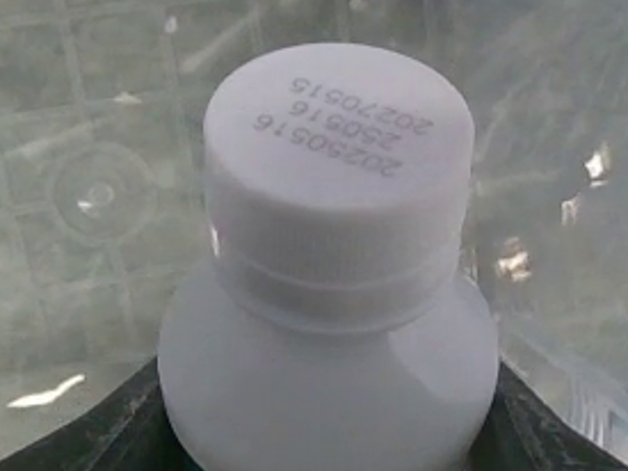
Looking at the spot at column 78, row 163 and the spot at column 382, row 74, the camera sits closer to the spot at column 382, row 74.
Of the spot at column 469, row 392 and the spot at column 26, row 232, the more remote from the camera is the spot at column 26, row 232.
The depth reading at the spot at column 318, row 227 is 86 mm.
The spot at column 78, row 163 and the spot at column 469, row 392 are 142 mm apart.
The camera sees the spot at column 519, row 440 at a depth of 101 mm.
